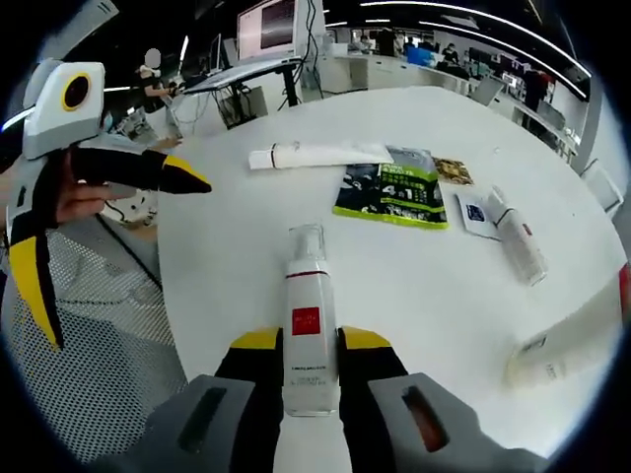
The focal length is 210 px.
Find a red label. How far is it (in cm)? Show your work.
Pixel: (307, 320)
Edges: (292, 322), (320, 320)
Size in the image = sqrt((320 - 292)**2 + (322 - 320)**2) = 28 px
True size ~ 1.5 cm
Distance = focal length * true size / size in the image = 210 * 1.5 / 28 = 11.2 cm
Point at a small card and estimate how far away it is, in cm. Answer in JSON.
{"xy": [477, 213], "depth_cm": 18.2}
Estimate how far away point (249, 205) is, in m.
0.23
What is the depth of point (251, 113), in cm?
170.3
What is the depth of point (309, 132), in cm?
34.3
